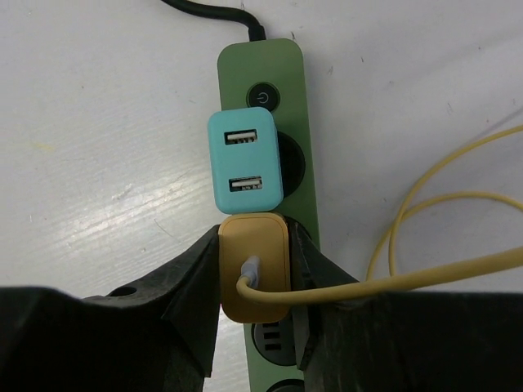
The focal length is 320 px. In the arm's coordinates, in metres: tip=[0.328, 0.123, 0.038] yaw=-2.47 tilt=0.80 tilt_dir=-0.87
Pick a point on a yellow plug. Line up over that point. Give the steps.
Yellow plug: at (248, 234)
Spot straight below the gripper: (256, 234)
Gap right in the image ≈ -0.001 m
Gap up in the image ≈ 0.005 m
Image right, in the arm's axes = (cos(yaw), sin(yaw)) = (cos(-2.47), sin(-2.47)) = (-0.783, -0.622)
Image up, in the arm's axes = (-sin(yaw), cos(yaw)) = (0.622, -0.783)
Move = gap right × image right + gap up × image up = -0.001 × (-0.783, -0.622) + 0.005 × (0.622, -0.783) = (0.004, -0.003) m
Goal = tip + move = (0.328, 0.123) + (0.004, -0.003) = (0.332, 0.120) m
Length of the move = √(0.004² + (-0.003)²) = 0.005 m
Lined up already (within 0.02 m)? 0.005 < 0.02, so yes
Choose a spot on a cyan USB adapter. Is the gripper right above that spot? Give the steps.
Cyan USB adapter: at (242, 134)
Spot straight below the gripper: (256, 234)
Gap right in the image ≈ -0.002 m
Gap up in the image ≈ 0.042 m
Image right, in the arm's axes = (cos(yaw), sin(yaw)) = (cos(-2.47), sin(-2.47)) = (-0.783, -0.622)
Image up, in the arm's axes = (-sin(yaw), cos(yaw)) = (0.622, -0.783)
Move = gap right × image right + gap up × image up = -0.002 × (-0.783, -0.622) + 0.042 × (0.622, -0.783) = (0.028, -0.032) m
Goal = tip + move = (0.328, 0.123) + (0.028, -0.032) = (0.356, 0.091) m
Length of the move = √(0.028² + (-0.032)²) = 0.043 m
Lined up (within 0.02 m)? 0.043 ≥ 0.02, so no
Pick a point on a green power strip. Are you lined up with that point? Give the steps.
Green power strip: at (260, 73)
Spot straight below the gripper: (256, 234)
Gap right in the image ≈ 0.002 m
Gap up in the image ≈ 0.076 m
Image right, in the arm's axes = (cos(yaw), sin(yaw)) = (cos(-2.47), sin(-2.47)) = (-0.783, -0.622)
Image up, in the arm's axes = (-sin(yaw), cos(yaw)) = (0.622, -0.783)
Move = gap right × image right + gap up × image up = 0.002 × (-0.783, -0.622) + 0.076 × (0.622, -0.783) = (0.046, -0.061) m
Goal = tip + move = (0.328, 0.123) + (0.046, -0.061) = (0.374, 0.062) m
Length of the move = √(0.046² + (-0.061)²) = 0.076 m
Lined up (within 0.02 m)? 0.076 ≥ 0.02, so no
